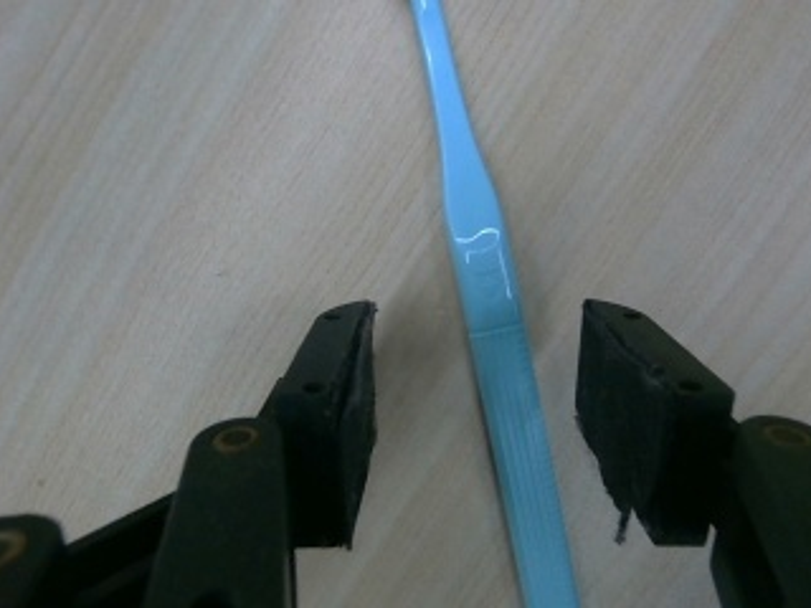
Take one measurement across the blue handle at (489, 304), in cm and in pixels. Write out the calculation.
Physical size ≈ 1.2 cm
Opposite edges: (464, 310), (518, 299)
Size in the image = √((518 − 464)² + (310 − 299)²) = 55 px
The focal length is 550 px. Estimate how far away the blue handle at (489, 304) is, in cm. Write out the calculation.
Depth = focal length × physical size / size in the image = 550 × 1.2 / 55 = 12.0 cm
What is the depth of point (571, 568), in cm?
13.1
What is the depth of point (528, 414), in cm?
12.4
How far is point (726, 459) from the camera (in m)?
0.069
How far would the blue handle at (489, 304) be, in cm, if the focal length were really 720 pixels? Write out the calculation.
Depth = focal length × physical size / size in the image = 720 × 1.2 / 55 = 15.7 cm
